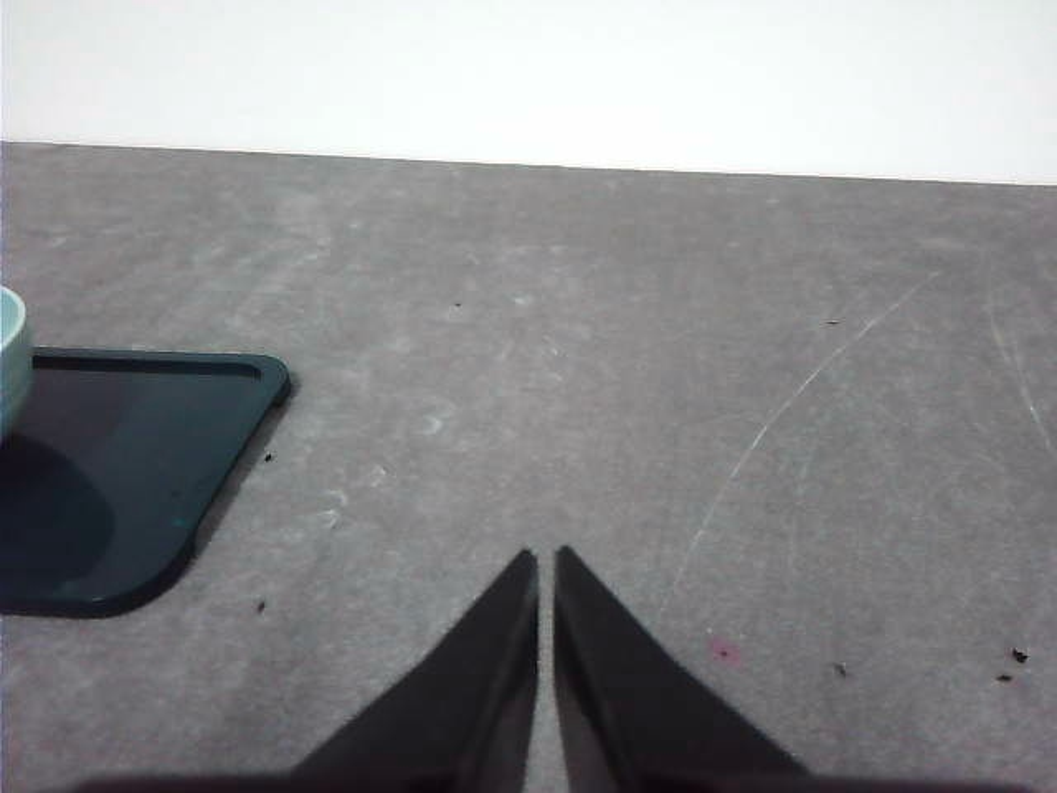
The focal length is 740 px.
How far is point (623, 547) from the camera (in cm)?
28.6
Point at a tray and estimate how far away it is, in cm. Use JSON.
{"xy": [126, 441], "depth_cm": 32.8}
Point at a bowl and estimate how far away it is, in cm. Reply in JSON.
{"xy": [17, 347], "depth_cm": 29.0}
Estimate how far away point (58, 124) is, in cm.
69.7
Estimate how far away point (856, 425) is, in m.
0.36
